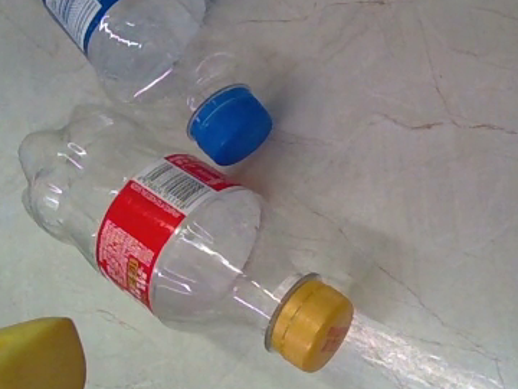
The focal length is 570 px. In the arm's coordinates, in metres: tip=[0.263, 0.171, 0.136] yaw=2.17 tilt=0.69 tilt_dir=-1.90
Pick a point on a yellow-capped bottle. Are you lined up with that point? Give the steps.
Yellow-capped bottle: pixel (176, 239)
Spot straight below the gripper: (504, 251)
Offset right in the picture: about -0.106 m
Offset up in the picture: about 0.006 m
Picture right, in the arm's axes = (cos(yaw), sin(yaw)) = (cos(2.17), sin(2.17)) = (-0.564, 0.826)
Picture up, in the arm's axes = (-sin(yaw), cos(yaw)) = (-0.826, -0.564)
Move = offset right * picture right + offset up * picture up = -0.106 * (-0.564, 0.826) + 0.006 * (-0.826, -0.564) = (0.055, -0.091) m
Target = tip + move = (0.263, 0.171) + (0.055, -0.091) = (0.318, 0.080) m
Distance to move = sqrt(0.055^2 + (-0.091)^2) = 0.106 m
Lined up (within 0.02 m)? 0.106 >= 0.02, so no
